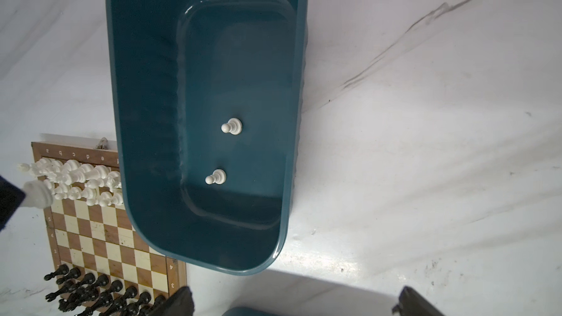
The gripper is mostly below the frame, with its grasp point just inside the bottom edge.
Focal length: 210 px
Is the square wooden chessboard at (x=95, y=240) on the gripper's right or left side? left
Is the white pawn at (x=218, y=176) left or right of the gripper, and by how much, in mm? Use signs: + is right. -80
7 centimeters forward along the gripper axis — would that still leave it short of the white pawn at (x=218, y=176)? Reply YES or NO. YES
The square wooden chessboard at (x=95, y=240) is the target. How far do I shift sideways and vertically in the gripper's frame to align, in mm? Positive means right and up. [-281, -122]
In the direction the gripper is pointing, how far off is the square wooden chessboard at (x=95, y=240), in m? 0.173
